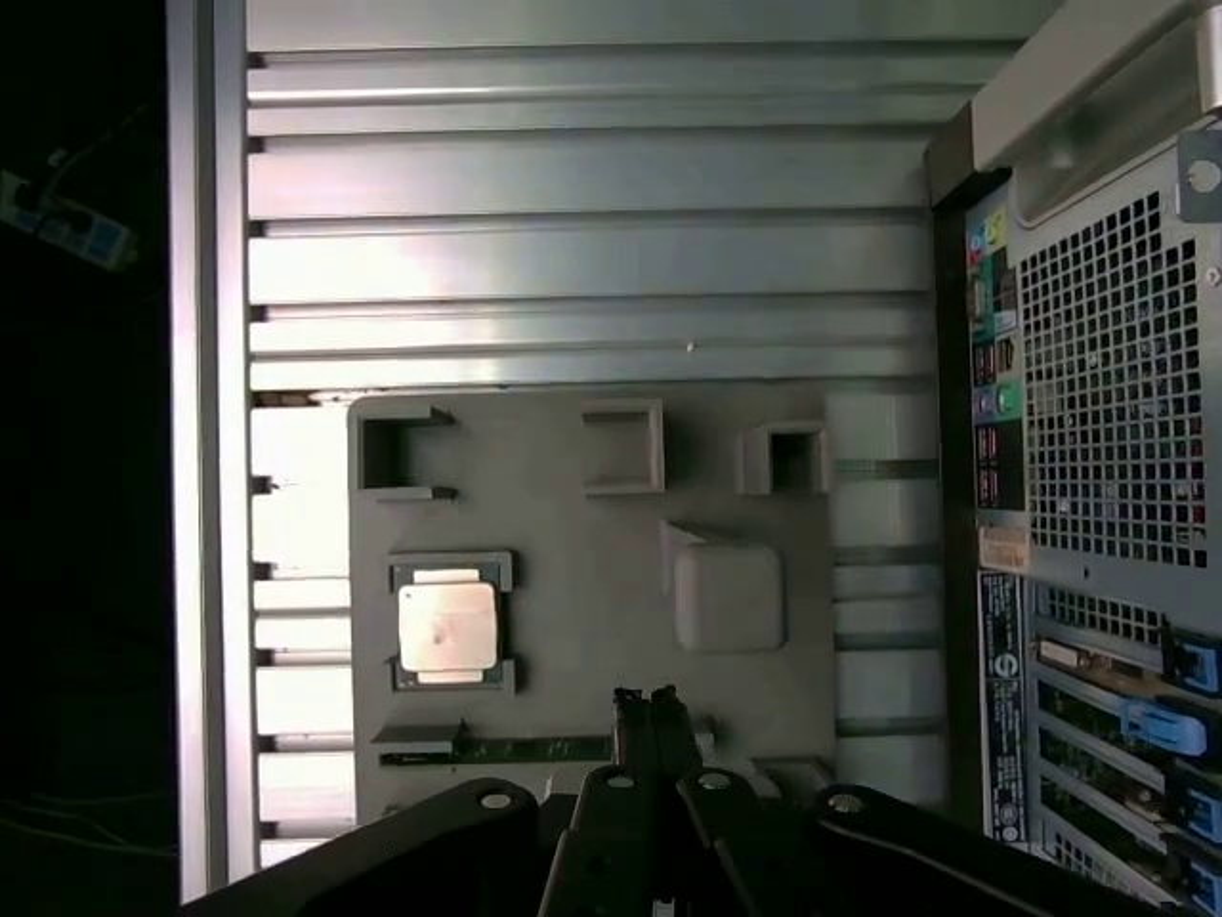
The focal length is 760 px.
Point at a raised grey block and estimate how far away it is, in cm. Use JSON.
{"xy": [728, 591], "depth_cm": 20.2}
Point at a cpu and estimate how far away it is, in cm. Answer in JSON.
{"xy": [447, 625], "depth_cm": 32.6}
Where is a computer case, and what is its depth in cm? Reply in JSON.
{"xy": [1117, 384], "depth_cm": 24.0}
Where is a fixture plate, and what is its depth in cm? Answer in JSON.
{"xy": [571, 516], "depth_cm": 34.1}
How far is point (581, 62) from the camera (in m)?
0.351
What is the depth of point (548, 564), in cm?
34.1
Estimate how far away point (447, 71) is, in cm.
35.2
